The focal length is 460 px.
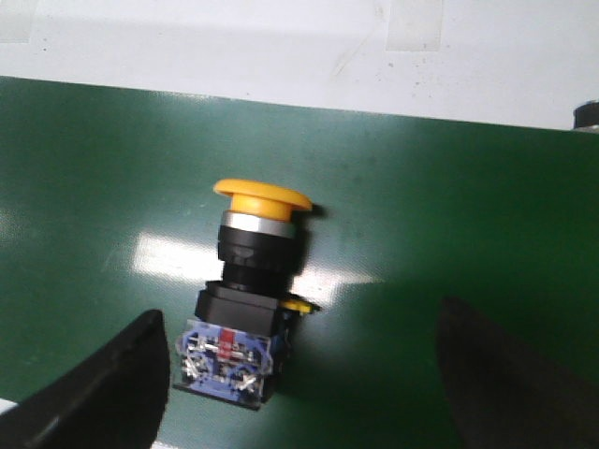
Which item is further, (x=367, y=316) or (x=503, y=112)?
(x=503, y=112)

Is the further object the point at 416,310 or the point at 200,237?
the point at 200,237

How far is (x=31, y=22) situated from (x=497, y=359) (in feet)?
1.205

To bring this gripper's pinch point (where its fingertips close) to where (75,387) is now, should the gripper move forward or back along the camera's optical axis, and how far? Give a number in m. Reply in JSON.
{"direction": "back", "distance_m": 0.038}

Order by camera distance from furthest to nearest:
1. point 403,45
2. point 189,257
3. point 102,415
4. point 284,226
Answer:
point 403,45
point 189,257
point 284,226
point 102,415

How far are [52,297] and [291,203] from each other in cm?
12.3

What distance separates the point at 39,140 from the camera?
229 millimetres

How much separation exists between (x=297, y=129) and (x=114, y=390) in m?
0.144

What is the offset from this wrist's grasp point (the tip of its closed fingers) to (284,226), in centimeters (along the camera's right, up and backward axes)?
(-0.8, 2.7, -5.5)

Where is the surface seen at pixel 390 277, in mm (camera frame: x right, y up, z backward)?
(38, -26, -187)

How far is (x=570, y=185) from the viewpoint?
18.1 centimetres

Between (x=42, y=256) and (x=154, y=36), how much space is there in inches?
6.57

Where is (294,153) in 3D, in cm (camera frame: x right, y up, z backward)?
(-0.1, 2.6, -20.4)

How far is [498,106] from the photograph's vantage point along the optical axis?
0.257 metres

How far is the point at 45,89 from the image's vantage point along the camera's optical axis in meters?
0.234

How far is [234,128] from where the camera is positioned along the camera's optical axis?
0.693ft

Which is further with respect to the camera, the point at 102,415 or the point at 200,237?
the point at 200,237

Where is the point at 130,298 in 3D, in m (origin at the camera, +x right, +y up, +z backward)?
(-0.074, -0.038, -0.206)

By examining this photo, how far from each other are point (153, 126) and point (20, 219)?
0.078m

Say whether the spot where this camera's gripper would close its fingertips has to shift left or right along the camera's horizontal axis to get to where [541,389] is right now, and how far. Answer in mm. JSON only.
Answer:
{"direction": "right", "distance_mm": 36}

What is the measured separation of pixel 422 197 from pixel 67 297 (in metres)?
0.163

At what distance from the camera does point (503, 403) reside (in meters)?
0.082

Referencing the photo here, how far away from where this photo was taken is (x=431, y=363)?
0.179m

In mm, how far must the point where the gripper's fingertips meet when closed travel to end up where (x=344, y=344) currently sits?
74

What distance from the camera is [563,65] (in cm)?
25.7

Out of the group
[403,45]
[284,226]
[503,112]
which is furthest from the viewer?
[403,45]

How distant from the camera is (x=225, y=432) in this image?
0.188 metres
